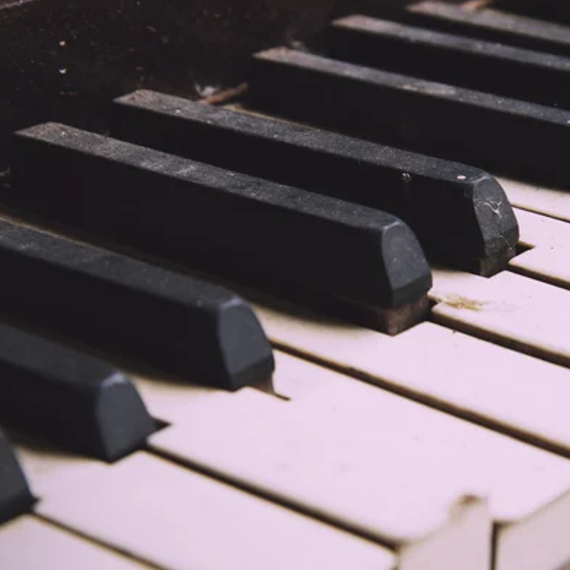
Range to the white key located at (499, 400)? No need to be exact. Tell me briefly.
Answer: I'd estimate 354 mm.
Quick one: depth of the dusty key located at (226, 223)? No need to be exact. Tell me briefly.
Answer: Somewhere near 397 mm.
